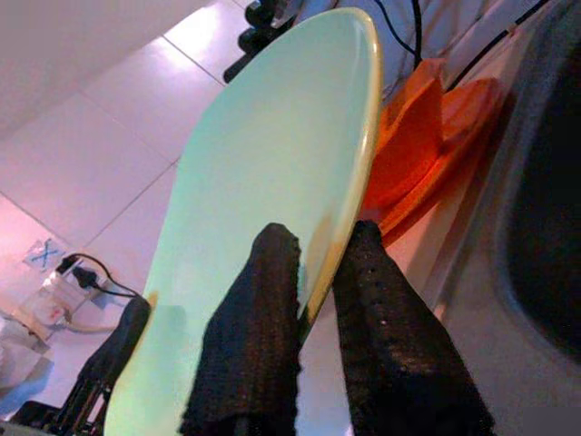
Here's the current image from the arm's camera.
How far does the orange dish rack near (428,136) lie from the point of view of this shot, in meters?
0.301
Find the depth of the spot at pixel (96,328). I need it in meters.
0.731
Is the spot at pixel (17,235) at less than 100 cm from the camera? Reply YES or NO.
YES.
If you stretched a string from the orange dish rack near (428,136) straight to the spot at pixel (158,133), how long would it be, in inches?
30.4
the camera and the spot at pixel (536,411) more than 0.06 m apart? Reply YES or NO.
YES.
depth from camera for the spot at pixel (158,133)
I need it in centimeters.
91.4
